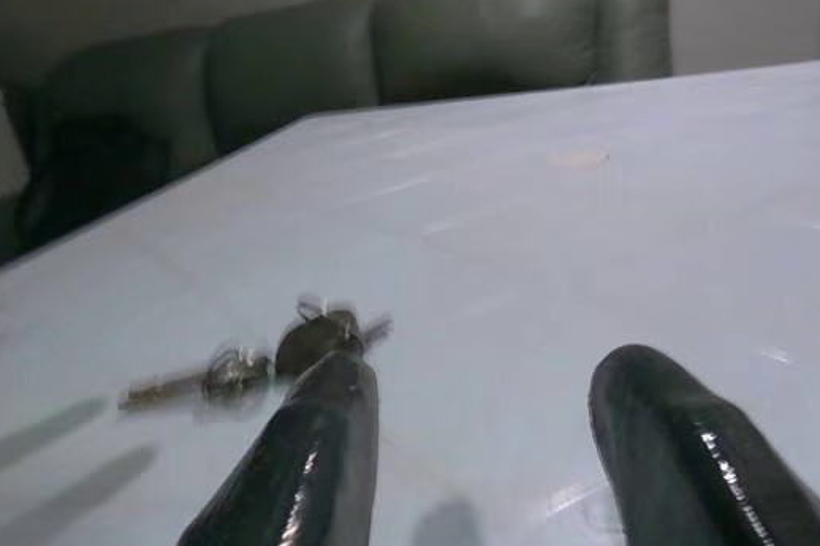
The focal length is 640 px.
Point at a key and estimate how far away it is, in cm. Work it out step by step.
Position in the image: (239, 369)
Endpoints: (142, 409), (270, 358)
Size in the image = √((270 − 142)² + (409 − 358)²) = 138 px
Physical size ≈ 5.1 cm
Depth = focal length × physical size ÷ size in the image = 640 × 5.1 ÷ 138 = 23.7 cm
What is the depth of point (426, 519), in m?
0.167
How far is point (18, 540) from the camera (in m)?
0.185
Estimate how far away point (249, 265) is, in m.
0.368
